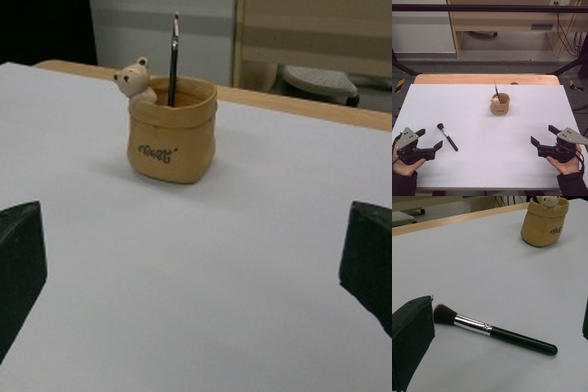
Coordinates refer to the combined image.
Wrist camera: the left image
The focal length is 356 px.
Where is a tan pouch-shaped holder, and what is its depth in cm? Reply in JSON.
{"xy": [172, 136], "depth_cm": 29.6}
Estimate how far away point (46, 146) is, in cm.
40.3
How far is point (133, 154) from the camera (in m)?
0.331
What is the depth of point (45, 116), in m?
0.467
